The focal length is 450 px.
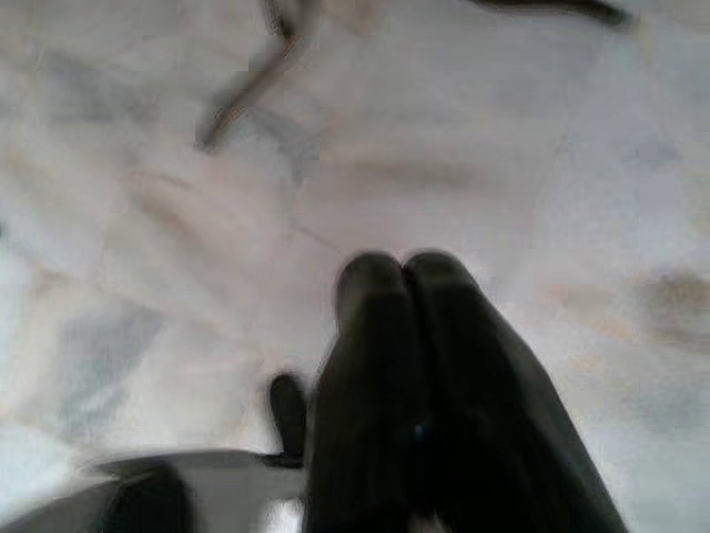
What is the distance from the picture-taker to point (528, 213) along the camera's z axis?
61.1cm

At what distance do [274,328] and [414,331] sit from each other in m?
0.606

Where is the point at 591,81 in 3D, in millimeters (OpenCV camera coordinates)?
(329, -251, 615)

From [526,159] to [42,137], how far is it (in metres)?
0.846

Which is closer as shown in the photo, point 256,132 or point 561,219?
point 561,219

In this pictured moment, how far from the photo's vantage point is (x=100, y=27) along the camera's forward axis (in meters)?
0.837

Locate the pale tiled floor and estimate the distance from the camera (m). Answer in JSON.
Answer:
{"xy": [168, 222], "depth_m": 0.710}

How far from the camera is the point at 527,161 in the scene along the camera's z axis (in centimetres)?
61.7

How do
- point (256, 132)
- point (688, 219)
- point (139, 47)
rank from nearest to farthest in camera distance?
point (688, 219), point (256, 132), point (139, 47)

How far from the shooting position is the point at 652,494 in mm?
579

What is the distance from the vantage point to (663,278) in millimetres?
588

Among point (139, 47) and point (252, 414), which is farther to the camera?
point (139, 47)

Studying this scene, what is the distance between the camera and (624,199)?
598 millimetres

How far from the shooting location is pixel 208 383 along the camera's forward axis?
0.669 meters

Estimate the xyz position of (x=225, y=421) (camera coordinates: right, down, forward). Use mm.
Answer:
(-187, 232, 661)

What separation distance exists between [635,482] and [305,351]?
1.531ft

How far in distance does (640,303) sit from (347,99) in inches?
19.50

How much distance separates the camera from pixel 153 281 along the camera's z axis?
0.700 meters
